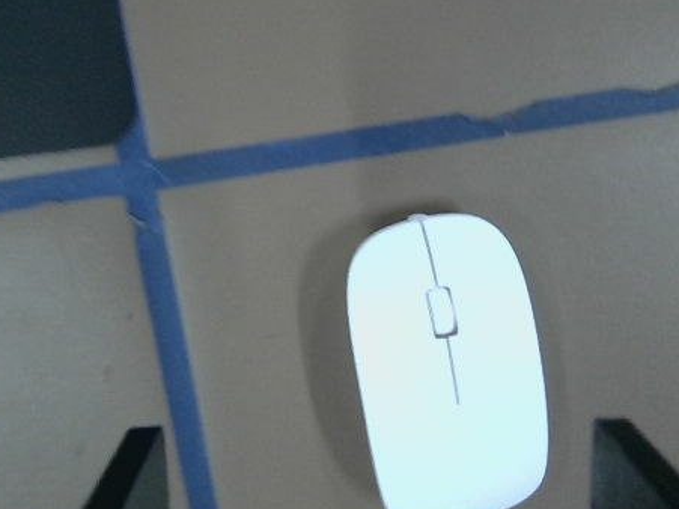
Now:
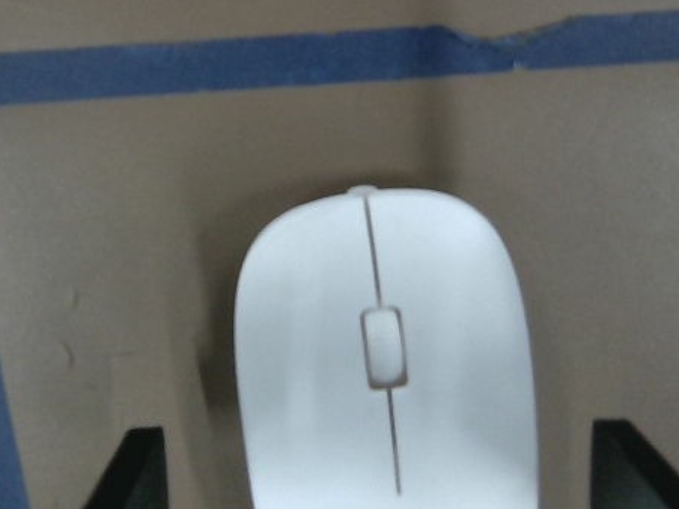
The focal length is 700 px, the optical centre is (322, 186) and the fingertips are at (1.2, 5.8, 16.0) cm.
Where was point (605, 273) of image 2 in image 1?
[576, 257]
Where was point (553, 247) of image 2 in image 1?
[541, 243]
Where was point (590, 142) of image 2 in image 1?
[557, 175]
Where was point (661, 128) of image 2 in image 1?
[599, 162]
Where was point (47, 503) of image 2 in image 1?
[219, 447]
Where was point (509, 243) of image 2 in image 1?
[513, 243]
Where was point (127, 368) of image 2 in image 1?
[270, 346]
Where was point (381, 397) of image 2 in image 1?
[442, 342]
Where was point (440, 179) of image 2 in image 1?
[465, 208]
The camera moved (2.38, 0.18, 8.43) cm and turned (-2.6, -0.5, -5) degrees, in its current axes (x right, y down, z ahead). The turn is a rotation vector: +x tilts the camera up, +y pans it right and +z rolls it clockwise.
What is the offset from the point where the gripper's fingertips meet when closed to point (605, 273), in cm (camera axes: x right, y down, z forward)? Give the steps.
Same point in image 1: (576, 257)
Lens distortion: small
Corrected for the turn = (576, 257) rotated by (2.6, 0.5, 5) degrees = (576, 247)
Disparity in x = 576 − 605 = -29 px
Pixels from centre = 576 − 322 = 254 px
Depth = (focal length × move right − pixels from centre × move ahead) ÷ disparity = (700 × 2.38 − 254 × 8.43) ÷ (-29) = (1666 − 2141.22) ÷ (-29) = -475.22 ÷ (-29) = 16.4 cm
Right of the camera = (x − centre x) × depth ÷ focal length = (605 − 322) × 16.4 ÷ 700 = 6.6 cm
Down from the camera = (y − centre y) × depth ÷ focal length = (273 − 186) × 16.4 ÷ 700 = 2.0 cm
From the fingertips = (right, down, depth) − fingertips = (6.6, 2.0, 16.4) − (1.2, 5.8, 16.0) = (5.4, -3.8, 0.4) cm
Between the fingers? no
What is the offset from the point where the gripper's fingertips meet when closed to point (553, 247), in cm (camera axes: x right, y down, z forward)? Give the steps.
Same point in image 1: (541, 243)
Lens distortion: small
Corrected for the turn = (541, 243) rotated by (2.6, 0.5, 5) degrees = (543, 230)
Disparity in y = 230 − 247 = -17 px
Pixels from centre = 230 − 186 = 44 px
Depth = (focal length × move down − pixels from centre × move ahead) ÷ disparity = (700 × 0.18 − 44 × 8.43) ÷ (-17) = (126 − 370.92) ÷ (-17) = -244.92 ÷ (-17) = 14.4 cm
Right of the camera = (x − centre x) × depth ÷ focal length = (553 − 322) × 14.4 ÷ 700 = 4.8 cm
Down from the camera = (y − centre y) × depth ÷ focal length = (247 − 186) × 14.4 ÷ 700 = 1.3 cm
From the fingertips = (right, down, depth) − fingertips = (4.8, 1.3, 14.4) − (1.2, 5.8, 16.0) = (3.6, -4.5, -1.6) cm
Between the fingers? no
